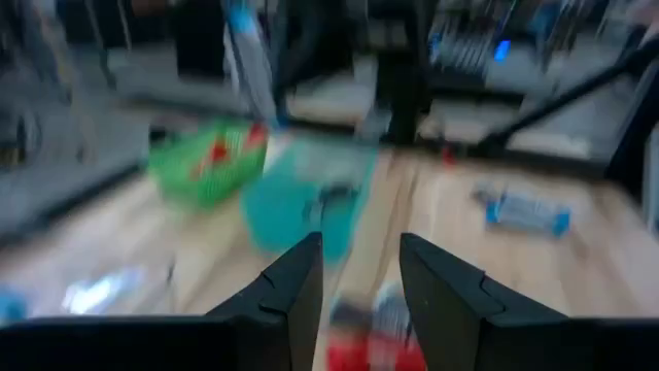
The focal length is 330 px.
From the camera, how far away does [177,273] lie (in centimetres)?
34.9

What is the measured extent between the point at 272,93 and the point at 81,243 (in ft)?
1.017

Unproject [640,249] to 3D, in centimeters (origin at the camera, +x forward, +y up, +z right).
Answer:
(40.2, -7.5, 37.6)

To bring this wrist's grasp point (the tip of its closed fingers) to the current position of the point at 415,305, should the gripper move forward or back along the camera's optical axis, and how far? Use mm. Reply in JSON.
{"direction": "back", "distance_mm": 19}

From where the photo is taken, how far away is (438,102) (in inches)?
32.67

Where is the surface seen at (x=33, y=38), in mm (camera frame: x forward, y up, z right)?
(3253, 1472, -2942)

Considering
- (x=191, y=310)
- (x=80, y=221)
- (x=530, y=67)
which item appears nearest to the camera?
(x=191, y=310)

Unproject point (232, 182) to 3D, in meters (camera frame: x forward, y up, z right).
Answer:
(0.469, 0.008, -0.141)

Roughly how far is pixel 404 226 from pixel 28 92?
14.314 feet

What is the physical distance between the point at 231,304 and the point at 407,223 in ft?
1.291

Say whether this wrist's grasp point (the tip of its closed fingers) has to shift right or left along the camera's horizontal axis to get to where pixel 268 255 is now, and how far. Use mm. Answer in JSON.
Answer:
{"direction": "left", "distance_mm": 83}

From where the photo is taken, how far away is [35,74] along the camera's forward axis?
11.303 ft

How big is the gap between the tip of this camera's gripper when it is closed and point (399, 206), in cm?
36.7

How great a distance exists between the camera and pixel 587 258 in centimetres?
38.7

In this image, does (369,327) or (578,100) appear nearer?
(369,327)

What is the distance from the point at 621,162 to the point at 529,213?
0.216 metres

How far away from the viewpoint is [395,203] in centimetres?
47.4

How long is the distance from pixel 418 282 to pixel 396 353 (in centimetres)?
20.1

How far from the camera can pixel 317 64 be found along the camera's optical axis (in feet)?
0.865

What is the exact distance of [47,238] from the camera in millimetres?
387

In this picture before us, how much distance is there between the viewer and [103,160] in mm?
2364

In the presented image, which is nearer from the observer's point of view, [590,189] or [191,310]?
[191,310]

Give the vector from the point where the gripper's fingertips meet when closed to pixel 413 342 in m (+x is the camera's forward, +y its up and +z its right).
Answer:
(0.164, -0.108, 0.057)

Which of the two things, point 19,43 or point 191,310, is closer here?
point 191,310

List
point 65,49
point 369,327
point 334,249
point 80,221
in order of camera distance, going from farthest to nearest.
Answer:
point 65,49 → point 80,221 → point 334,249 → point 369,327

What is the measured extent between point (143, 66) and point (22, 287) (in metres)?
4.932

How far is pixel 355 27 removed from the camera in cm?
26.3
